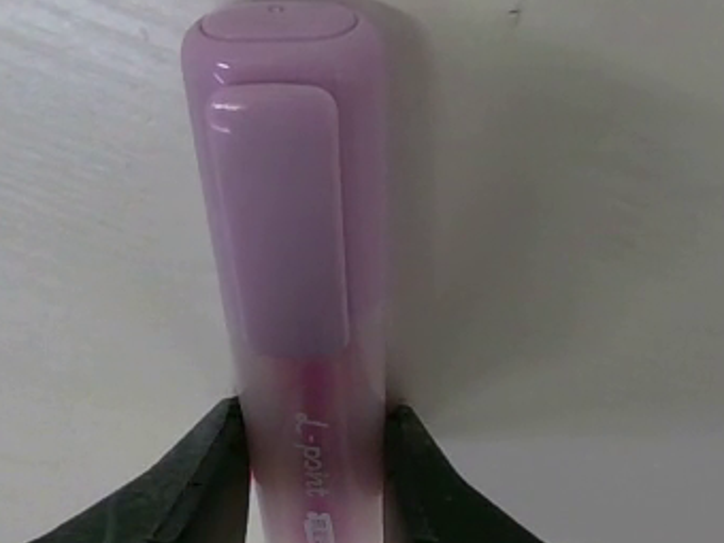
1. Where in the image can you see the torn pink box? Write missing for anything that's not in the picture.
missing
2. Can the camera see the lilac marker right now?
Yep.
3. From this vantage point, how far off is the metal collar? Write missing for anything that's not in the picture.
missing
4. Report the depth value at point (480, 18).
10.0 centimeters.
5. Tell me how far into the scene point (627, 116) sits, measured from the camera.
10.6 centimeters.
